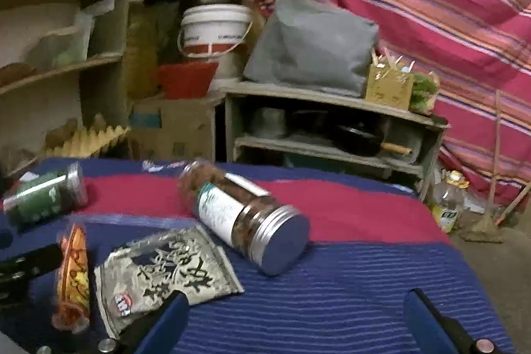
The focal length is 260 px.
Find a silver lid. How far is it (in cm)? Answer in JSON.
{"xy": [280, 239], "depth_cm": 19.5}
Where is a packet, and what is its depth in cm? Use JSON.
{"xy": [139, 275], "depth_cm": 17.9}
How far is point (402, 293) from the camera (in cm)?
20.0
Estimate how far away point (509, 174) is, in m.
1.12
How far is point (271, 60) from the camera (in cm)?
87.7
